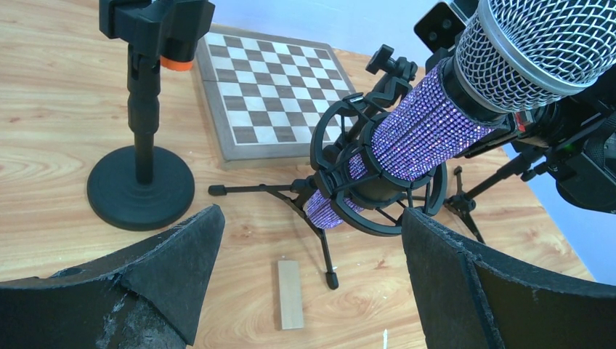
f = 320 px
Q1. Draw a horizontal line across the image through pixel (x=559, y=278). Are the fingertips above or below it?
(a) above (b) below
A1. a

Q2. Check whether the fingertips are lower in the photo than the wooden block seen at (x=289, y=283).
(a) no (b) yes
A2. a

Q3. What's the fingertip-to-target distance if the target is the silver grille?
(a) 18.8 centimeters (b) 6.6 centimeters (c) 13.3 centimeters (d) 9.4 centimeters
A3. c

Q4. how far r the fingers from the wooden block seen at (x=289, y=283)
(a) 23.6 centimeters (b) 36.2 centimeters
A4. a

